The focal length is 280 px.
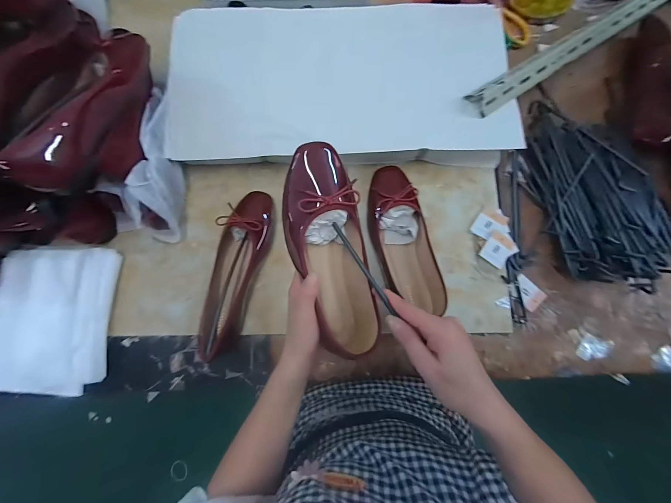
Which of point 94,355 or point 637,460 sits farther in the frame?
point 637,460

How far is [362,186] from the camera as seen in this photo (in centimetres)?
51.8

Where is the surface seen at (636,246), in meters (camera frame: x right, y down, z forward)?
(0.448, -0.008, 0.424)

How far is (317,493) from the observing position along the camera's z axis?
0.233 m

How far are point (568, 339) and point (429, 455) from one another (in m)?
0.321

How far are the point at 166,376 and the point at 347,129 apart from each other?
1.666 ft

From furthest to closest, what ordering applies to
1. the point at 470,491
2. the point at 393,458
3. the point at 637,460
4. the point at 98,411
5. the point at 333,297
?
the point at 637,460 → the point at 98,411 → the point at 333,297 → the point at 393,458 → the point at 470,491

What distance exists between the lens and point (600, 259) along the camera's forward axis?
43.9 centimetres

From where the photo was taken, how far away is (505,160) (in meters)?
0.502

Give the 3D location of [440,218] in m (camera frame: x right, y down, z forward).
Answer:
(0.179, -0.057, 0.486)

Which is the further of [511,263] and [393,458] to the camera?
[511,263]

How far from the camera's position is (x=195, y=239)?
1.592 feet

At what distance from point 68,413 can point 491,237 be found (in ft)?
7.945

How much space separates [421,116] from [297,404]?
0.468m

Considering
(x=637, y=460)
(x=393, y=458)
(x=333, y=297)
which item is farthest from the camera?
(x=637, y=460)

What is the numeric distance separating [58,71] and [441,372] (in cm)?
57.4

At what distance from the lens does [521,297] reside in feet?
1.520

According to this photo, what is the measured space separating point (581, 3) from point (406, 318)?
0.764 m

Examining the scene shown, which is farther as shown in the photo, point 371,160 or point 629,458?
point 629,458

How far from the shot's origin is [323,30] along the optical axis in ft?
1.564

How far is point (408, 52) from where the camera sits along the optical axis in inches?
18.06

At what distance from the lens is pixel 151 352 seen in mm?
463

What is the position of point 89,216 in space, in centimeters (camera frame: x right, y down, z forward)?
(-37.8, -5.4, 43.8)
